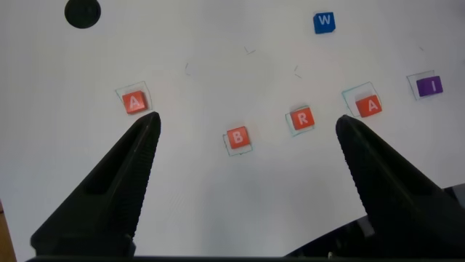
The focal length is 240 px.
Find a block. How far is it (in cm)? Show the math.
Position in the image: (368, 105)
Opposite edges: (358, 110), (379, 102)
Size in the image = √((379 − 358)² + (110 − 102)²) = 22 px
Real size ≈ 3.5 cm
Distance = focal length × real size / size in the image = 240 × 3.5 / 22 = 38.2 cm
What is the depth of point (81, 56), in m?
0.38
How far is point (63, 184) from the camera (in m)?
0.36
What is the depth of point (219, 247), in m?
0.37
